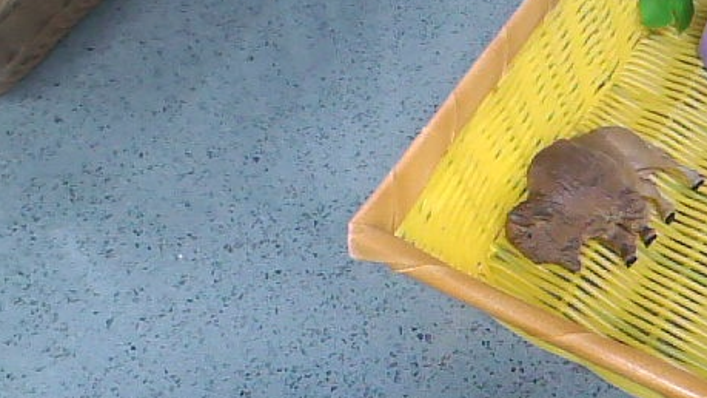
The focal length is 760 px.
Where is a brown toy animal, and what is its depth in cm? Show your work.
Pixel: (590, 182)
Endpoints: (532, 164), (652, 239)
Size in pixels = √((652 − 532)² + (239 − 164)²) = 142 px
Real size ≈ 5.9 cm
Depth = focal length × real size / size in pixels = 760 × 5.9 / 142 = 31.6 cm
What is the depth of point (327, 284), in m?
0.330
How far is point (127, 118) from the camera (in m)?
0.374
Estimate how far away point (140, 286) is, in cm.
32.9
